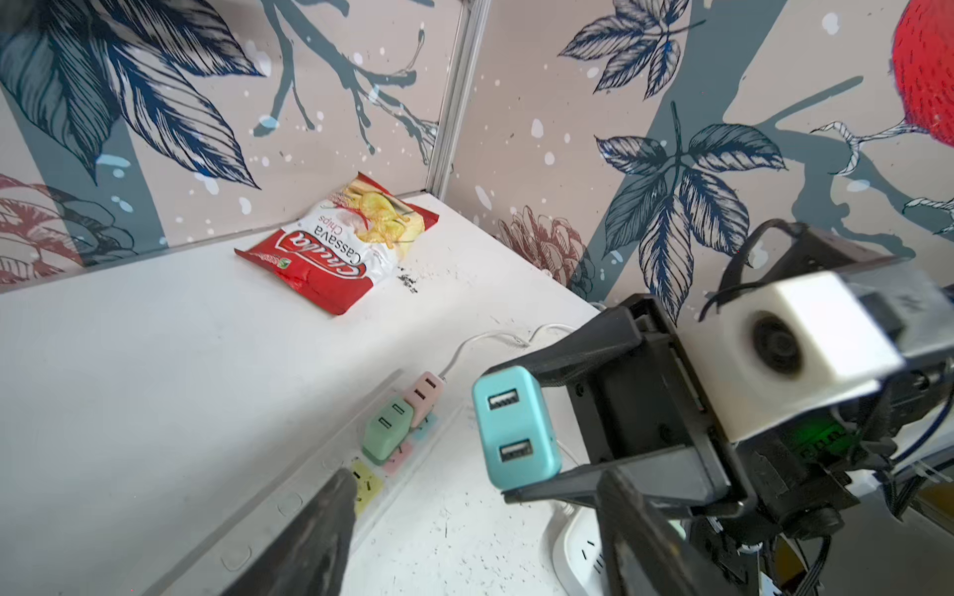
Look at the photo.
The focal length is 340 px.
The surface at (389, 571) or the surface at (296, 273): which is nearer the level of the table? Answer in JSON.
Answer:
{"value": "surface at (389, 571)"}
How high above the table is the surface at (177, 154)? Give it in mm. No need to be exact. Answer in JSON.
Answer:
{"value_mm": 105}
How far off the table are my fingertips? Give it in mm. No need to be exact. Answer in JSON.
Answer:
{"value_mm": 265}
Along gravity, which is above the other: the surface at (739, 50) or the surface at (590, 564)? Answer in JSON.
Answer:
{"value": "surface at (739, 50)"}
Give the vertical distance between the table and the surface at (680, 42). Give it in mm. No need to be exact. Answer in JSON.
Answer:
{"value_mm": 419}
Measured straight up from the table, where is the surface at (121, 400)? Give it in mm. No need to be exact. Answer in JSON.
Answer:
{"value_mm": 0}
